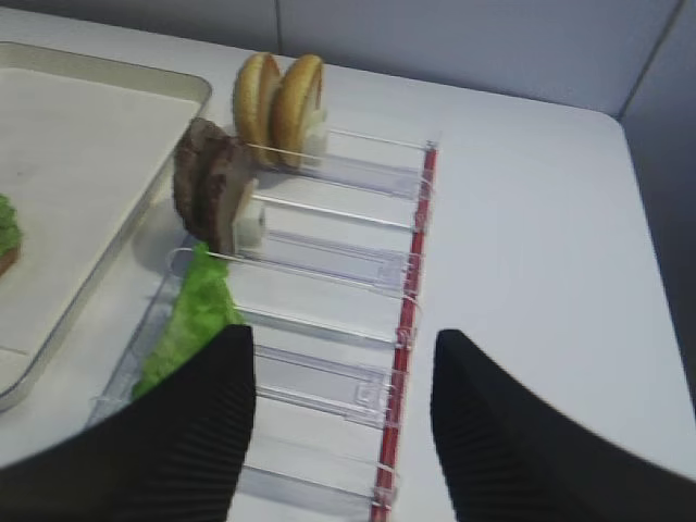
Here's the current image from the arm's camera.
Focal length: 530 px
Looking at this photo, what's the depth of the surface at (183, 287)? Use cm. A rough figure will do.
About 31 centimeters.
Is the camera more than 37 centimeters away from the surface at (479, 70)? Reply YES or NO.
YES.
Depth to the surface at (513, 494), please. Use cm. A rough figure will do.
About 7 centimeters.
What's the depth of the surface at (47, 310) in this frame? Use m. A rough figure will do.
About 0.38 meters.
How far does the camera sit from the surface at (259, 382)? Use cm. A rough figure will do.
About 36 centimeters.
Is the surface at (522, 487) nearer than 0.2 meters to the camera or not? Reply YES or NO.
YES.
